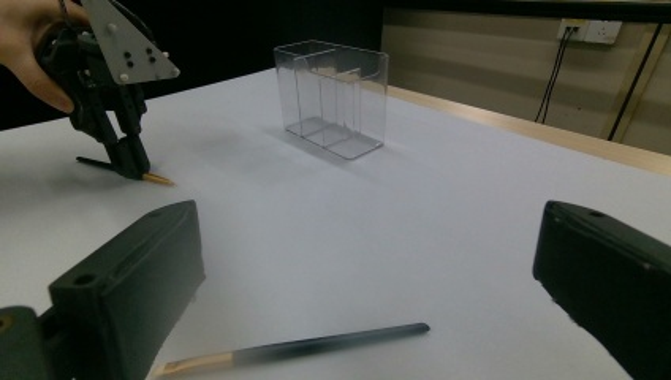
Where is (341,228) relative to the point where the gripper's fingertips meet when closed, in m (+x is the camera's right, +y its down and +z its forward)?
(-0.004, 0.026, 0.168)

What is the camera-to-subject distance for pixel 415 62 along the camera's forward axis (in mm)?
1548

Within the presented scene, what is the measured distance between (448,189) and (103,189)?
0.342 meters

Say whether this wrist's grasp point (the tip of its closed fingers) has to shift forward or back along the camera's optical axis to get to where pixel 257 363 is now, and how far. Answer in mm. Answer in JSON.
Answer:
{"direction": "forward", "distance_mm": 75}

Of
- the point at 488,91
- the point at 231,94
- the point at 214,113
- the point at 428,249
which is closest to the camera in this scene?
the point at 428,249

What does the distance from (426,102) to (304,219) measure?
363mm

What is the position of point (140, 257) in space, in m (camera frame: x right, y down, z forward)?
(-0.036, 0.013, 0.063)

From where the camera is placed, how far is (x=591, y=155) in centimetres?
36.3

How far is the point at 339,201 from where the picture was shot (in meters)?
0.311

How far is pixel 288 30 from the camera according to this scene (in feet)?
3.436

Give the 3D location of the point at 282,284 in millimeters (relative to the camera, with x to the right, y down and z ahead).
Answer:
(-36, 65, 234)

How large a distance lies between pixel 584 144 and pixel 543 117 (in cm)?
110.4

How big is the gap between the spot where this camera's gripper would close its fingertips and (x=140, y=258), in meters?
0.067

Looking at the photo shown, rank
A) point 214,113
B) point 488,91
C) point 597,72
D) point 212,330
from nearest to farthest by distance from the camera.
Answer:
point 212,330, point 214,113, point 597,72, point 488,91

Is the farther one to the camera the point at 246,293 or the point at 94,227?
the point at 94,227

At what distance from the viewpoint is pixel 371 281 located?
23.2 cm

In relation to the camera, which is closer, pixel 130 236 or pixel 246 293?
pixel 130 236

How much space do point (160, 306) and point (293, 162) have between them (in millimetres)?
311

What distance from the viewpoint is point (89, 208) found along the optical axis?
319 millimetres

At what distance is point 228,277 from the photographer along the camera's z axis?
0.241 m

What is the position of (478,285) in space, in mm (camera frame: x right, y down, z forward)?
(94, 63, 225)

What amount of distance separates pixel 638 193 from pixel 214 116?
498mm

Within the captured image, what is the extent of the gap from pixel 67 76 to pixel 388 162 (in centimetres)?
30.0

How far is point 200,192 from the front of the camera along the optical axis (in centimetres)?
33.4

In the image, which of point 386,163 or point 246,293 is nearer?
point 246,293

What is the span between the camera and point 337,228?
0.280 meters

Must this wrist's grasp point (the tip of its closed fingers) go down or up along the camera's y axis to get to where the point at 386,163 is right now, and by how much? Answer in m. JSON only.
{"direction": "up", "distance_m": 0.033}
